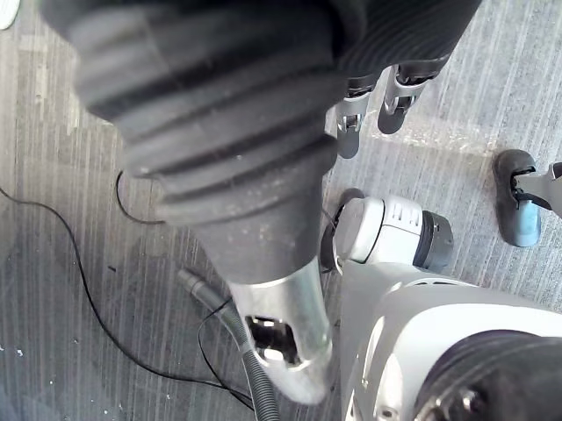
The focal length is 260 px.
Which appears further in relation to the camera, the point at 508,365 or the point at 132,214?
the point at 132,214

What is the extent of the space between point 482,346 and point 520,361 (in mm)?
16

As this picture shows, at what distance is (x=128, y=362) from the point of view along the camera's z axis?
0.720 m

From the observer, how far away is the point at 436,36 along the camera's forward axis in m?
0.080

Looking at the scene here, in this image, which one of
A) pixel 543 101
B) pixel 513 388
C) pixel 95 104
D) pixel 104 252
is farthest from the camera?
pixel 104 252

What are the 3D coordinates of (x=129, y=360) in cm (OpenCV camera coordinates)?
(-39.5, 37.7, 71.8)

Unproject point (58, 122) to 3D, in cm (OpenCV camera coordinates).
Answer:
(-56.0, -25.7, 67.9)

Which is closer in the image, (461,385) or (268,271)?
(268,271)

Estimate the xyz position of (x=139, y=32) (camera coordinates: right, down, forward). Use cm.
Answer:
(-2.2, -3.1, 4.3)

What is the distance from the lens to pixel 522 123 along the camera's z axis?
1.677 ft

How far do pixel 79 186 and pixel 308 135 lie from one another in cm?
81.4

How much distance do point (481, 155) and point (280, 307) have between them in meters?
0.640

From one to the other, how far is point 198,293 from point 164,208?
60.6 centimetres

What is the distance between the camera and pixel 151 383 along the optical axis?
2.344 ft

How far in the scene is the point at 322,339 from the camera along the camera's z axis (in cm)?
7.4

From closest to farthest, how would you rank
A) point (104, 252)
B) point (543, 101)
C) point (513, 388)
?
point (513, 388), point (543, 101), point (104, 252)

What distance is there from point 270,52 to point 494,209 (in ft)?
2.201

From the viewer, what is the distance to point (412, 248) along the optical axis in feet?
1.013

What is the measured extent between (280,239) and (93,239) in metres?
0.794

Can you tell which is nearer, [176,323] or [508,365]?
[508,365]

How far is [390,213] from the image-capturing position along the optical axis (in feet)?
1.029

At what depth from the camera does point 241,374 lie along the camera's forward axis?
665mm

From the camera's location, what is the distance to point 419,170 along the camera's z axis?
55.3 centimetres
